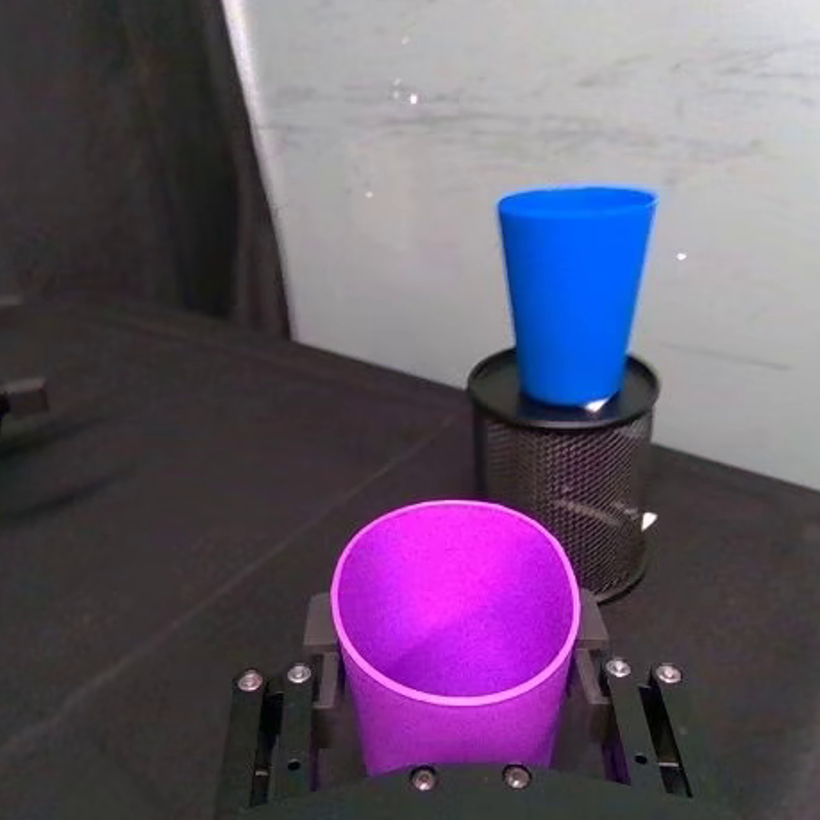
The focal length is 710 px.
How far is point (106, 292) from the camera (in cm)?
86.0
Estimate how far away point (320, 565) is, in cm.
36.5
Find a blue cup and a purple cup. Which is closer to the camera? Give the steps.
Blue cup: pixel (574, 243), depth ≈ 26.0 cm
Purple cup: pixel (456, 597), depth ≈ 17.3 cm
Compare the depths: 17.3 < 26.0
Closer: purple cup
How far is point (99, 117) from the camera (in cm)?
83.9
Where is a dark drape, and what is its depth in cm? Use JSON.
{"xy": [41, 133], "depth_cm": 80.1}
